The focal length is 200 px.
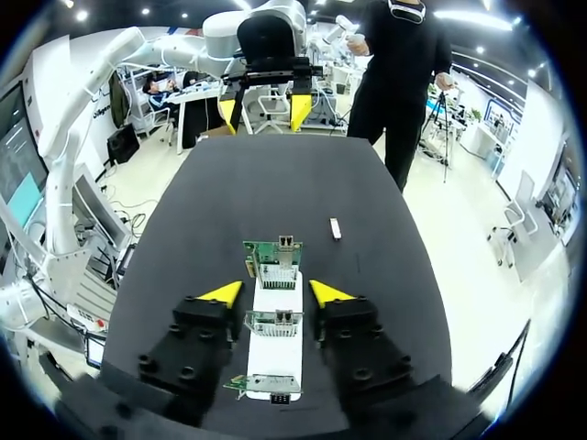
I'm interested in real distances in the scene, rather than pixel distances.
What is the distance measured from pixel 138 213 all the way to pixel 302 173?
1750 mm

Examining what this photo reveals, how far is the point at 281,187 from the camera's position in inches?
19.15

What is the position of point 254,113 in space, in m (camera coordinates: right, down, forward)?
(-0.365, -1.319, 2.270)

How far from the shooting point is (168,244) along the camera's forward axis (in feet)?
1.232

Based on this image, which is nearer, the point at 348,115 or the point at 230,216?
the point at 230,216

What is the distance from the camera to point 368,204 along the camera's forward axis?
0.439m

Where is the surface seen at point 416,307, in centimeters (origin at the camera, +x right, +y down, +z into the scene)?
(24.7, 17.2, 26.3)

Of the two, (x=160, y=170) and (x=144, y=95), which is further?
(x=144, y=95)

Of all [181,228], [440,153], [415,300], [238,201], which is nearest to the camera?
[415,300]

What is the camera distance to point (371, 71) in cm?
74.8

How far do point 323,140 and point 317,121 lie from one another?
1997 mm

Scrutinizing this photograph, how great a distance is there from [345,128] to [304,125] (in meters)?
0.570

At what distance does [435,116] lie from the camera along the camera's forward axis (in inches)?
59.67

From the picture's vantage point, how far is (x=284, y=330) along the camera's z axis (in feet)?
0.653

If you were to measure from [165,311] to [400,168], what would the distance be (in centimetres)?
131.5

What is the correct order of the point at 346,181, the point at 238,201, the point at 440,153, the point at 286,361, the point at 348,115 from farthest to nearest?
1. the point at 348,115
2. the point at 440,153
3. the point at 346,181
4. the point at 238,201
5. the point at 286,361

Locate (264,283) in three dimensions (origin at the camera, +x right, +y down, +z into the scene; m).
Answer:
(-0.028, 0.108, 0.287)

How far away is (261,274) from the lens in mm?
259

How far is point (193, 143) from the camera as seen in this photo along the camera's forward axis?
2229 mm

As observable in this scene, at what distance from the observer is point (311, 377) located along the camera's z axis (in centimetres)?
20.9

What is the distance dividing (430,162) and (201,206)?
285.3 cm

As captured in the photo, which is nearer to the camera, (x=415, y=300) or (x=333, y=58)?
(x=415, y=300)

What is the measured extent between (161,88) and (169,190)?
279.0 centimetres
